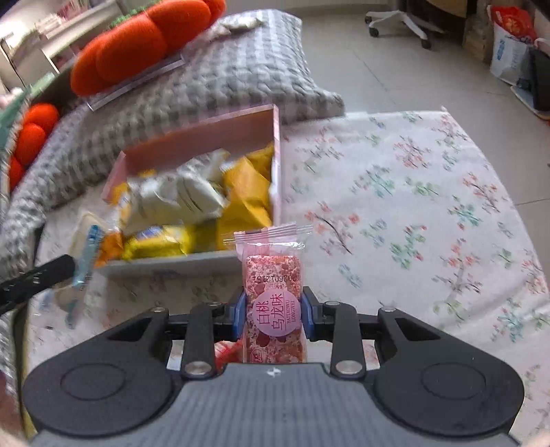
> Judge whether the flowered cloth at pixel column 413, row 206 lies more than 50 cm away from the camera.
no
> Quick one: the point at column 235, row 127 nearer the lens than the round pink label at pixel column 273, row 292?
no
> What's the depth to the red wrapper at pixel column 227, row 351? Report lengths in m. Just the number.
0.178
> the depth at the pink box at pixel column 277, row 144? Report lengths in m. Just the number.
0.255
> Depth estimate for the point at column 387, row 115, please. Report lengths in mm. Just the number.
309
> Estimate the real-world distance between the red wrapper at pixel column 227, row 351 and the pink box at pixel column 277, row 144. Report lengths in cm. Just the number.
20.1
